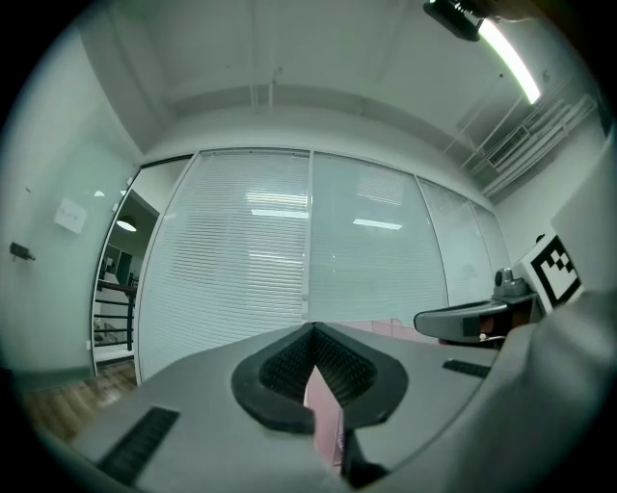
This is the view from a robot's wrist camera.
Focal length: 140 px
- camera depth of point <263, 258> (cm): 81.2
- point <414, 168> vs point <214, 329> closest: point <214, 329>
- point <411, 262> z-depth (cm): 91.0
